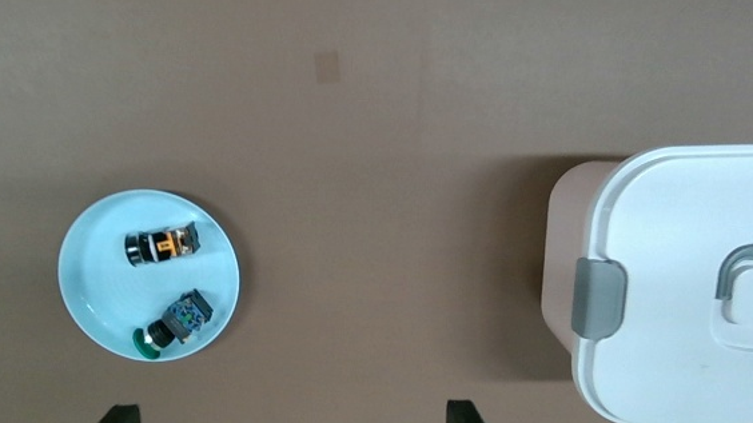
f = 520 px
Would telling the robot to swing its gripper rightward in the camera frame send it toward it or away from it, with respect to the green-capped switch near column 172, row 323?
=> away from it
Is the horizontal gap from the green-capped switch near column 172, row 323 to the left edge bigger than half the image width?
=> no
